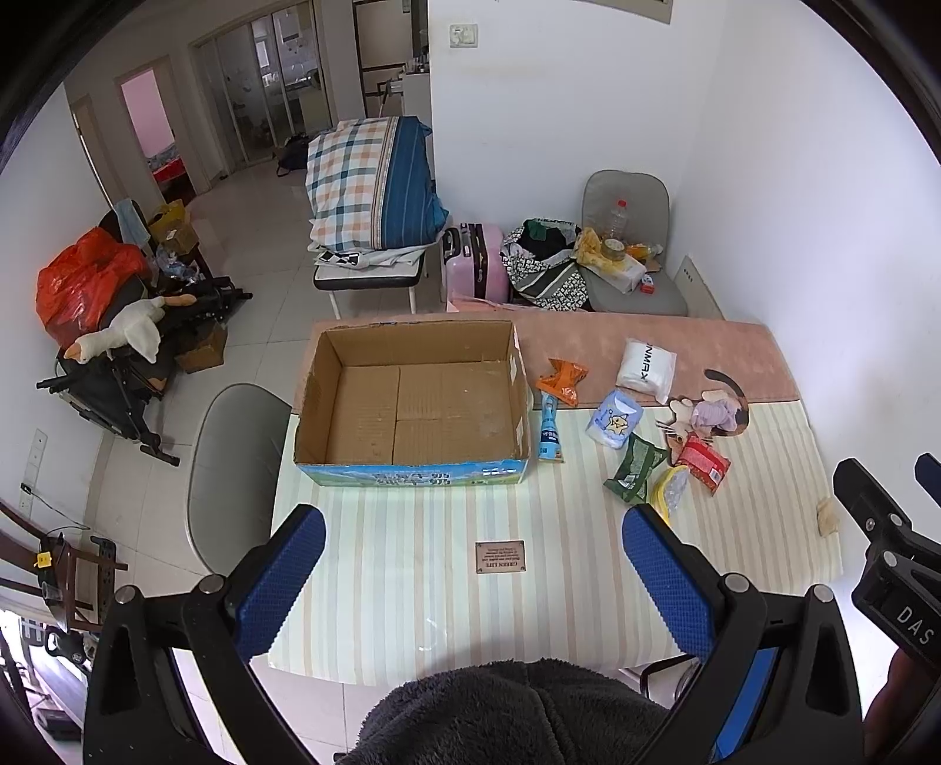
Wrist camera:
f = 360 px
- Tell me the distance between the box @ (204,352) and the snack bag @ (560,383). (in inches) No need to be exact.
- 72 in
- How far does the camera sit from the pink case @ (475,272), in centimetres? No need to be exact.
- 124 cm
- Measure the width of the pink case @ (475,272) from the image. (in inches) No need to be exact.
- 8 in
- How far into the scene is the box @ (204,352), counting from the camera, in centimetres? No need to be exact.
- 152 cm
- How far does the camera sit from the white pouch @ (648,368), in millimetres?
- 656 mm
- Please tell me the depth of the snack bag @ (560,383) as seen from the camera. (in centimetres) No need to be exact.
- 65 cm
